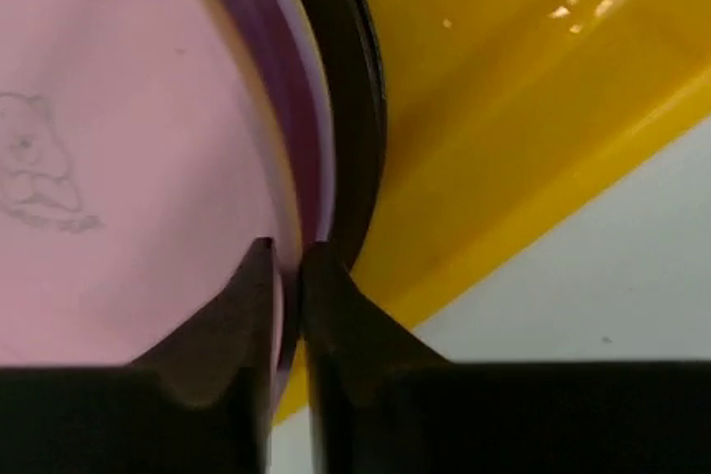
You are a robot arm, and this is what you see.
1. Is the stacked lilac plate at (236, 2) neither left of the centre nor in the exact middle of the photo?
No
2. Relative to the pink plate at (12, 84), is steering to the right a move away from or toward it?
Away from
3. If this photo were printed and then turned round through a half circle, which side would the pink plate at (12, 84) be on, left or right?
Right
